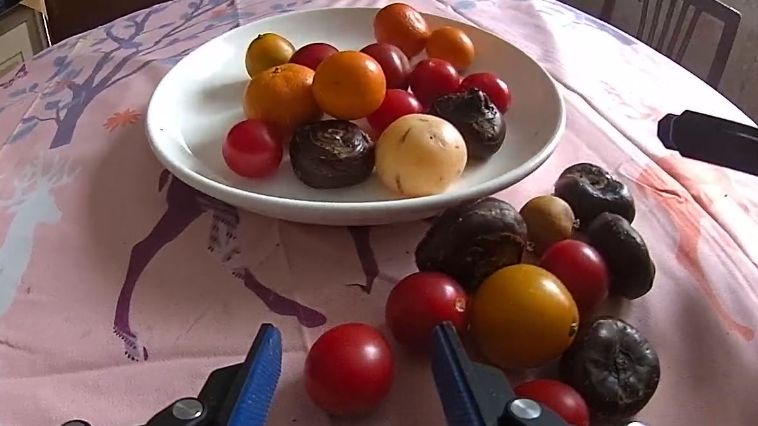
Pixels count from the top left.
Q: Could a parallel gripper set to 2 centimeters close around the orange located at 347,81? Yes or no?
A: no
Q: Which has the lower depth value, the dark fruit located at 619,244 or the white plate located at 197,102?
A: the dark fruit
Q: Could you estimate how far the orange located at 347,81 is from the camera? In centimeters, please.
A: ~18.1 centimeters
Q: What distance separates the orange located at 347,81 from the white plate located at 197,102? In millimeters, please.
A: ~121 millimeters
